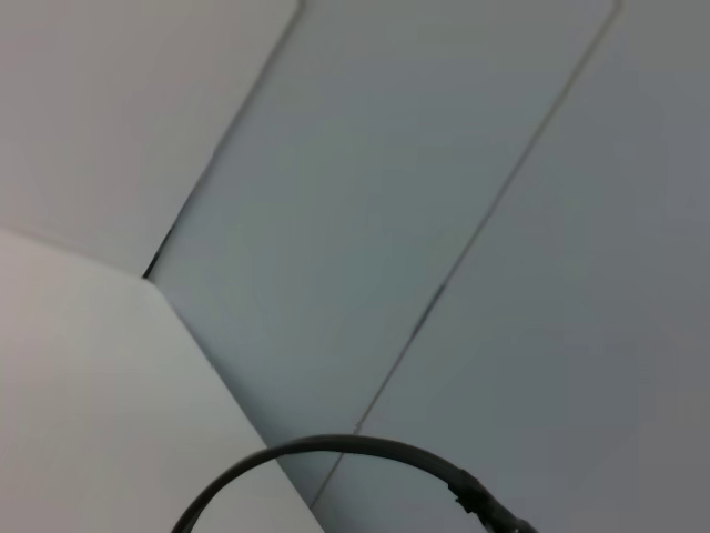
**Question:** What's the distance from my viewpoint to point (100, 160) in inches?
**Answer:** 28.3 in.

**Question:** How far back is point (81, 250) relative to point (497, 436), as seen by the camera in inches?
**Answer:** 12.1 in.

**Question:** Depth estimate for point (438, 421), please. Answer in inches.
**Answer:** 19.0 in.

